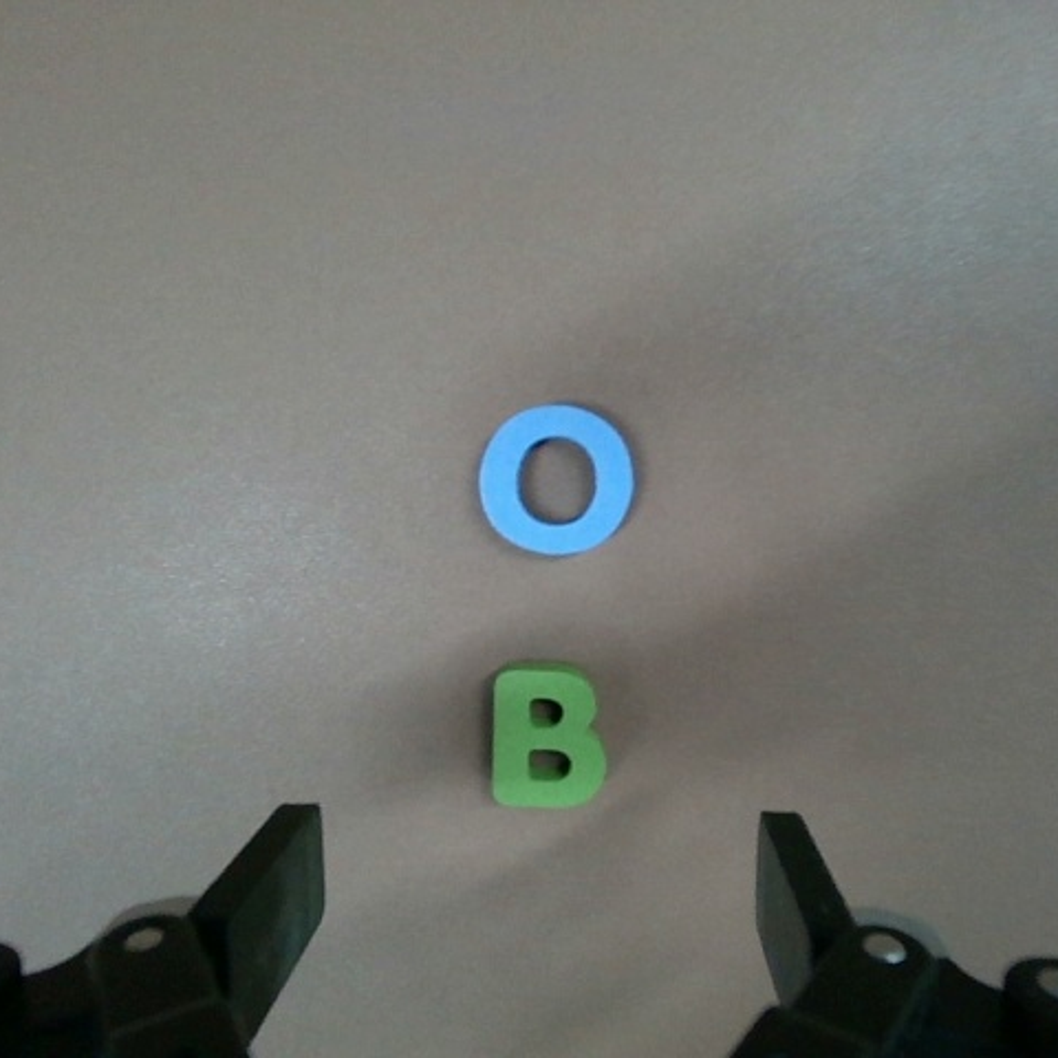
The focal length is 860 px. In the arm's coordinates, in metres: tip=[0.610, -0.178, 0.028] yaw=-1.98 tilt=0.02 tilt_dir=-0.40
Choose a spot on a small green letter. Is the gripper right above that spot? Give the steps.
Small green letter: pixel (549, 754)
Where the gripper would land: (547, 807)
Error right in the image ~ 0.001 m
Error up in the image ~ 0.010 m
Image right, in the arm's axes = (cos(yaw), sin(yaw)) = (cos(-1.98), sin(-1.98)) = (-0.398, -0.917)
Image up, in the arm's axes = (-sin(yaw), cos(yaw)) = (0.917, -0.398)
Move = error right * image right + error up * image up = 0.001 * (-0.398, -0.917) + 0.010 * (0.917, -0.398) = (0.009, -0.005) m
Target = tip + move = (0.610, -0.178) + (0.009, -0.005) = (0.619, -0.183) m
Distance to move = sqrt(0.009**2 + (-0.005)**2) = 0.010 m
Lined up (within 0.02 m)? 0.010 < 0.02, so yes
